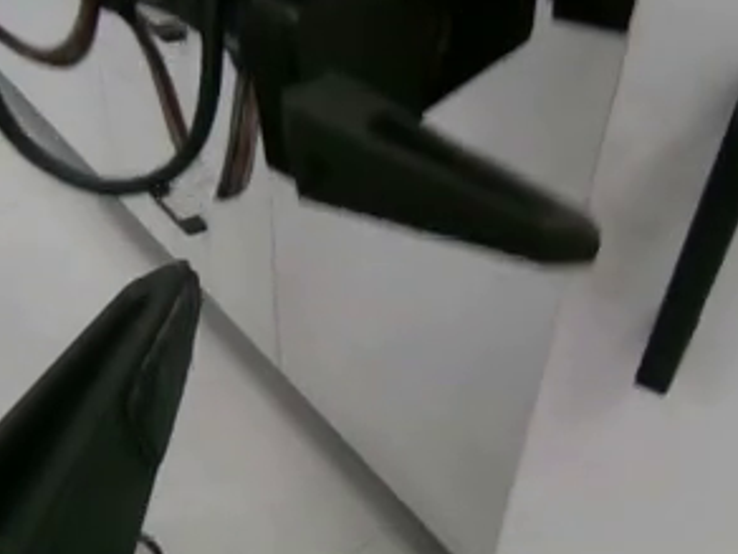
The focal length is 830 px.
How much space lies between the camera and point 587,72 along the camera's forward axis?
400 mm

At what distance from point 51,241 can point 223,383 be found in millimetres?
380

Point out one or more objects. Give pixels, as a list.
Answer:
- handle (713, 221)

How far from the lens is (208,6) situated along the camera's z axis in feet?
0.727

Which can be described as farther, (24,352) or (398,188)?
(24,352)

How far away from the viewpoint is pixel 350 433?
822 millimetres

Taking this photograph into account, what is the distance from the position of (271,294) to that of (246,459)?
0.691ft

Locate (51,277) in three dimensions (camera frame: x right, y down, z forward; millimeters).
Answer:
(-428, 2, 1167)

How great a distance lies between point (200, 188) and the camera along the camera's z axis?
0.918 meters

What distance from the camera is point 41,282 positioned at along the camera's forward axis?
116.4 centimetres

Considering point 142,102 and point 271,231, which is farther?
point 142,102

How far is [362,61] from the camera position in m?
0.209

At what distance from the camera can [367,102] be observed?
18.2 centimetres

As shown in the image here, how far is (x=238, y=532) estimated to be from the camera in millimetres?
880

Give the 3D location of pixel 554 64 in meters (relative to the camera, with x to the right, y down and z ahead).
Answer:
(0.094, -0.108, 0.415)

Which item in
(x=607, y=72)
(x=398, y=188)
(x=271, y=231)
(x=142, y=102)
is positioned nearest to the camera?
(x=398, y=188)

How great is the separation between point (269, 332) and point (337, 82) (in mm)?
724

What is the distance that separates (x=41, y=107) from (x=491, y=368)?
1.031 m
